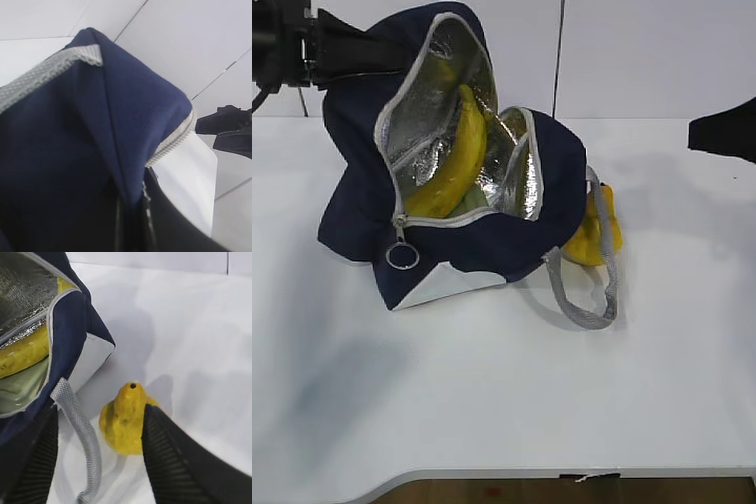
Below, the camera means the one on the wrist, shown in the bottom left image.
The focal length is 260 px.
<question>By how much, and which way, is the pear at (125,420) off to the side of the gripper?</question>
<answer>3.0 cm right</answer>
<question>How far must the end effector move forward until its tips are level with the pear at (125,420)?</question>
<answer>Approx. 12.3 cm</answer>
